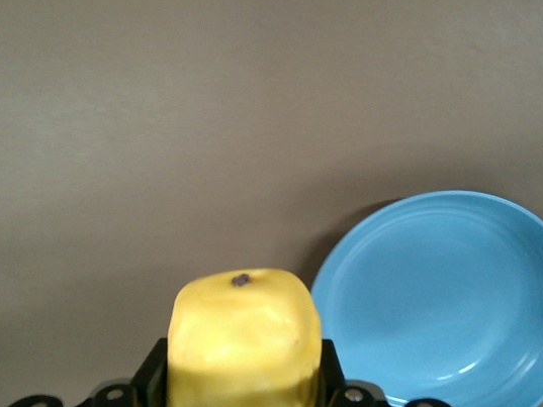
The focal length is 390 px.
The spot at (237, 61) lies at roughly 27 centimetres from the camera.
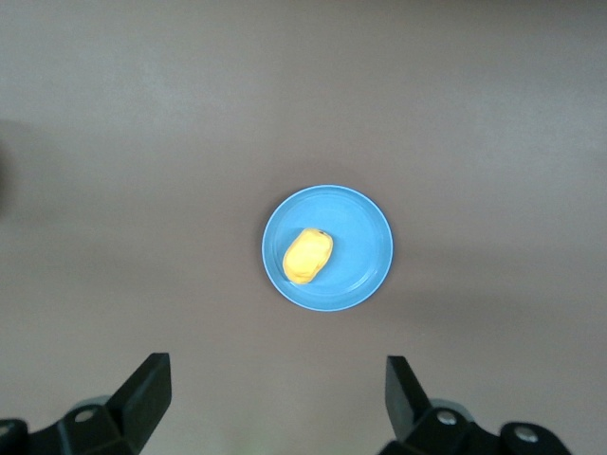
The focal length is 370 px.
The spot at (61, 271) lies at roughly 59 centimetres from the camera.
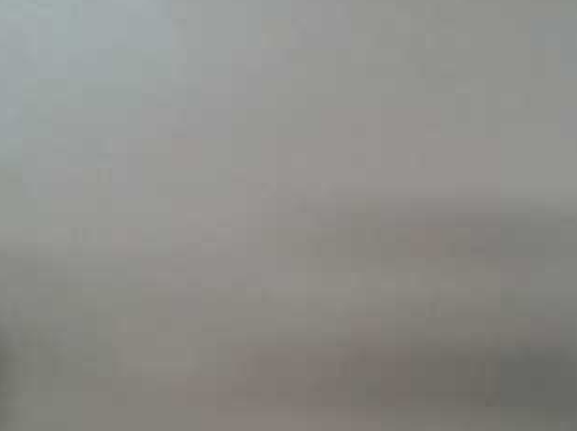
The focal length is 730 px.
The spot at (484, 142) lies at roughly 40 centimetres from the camera.
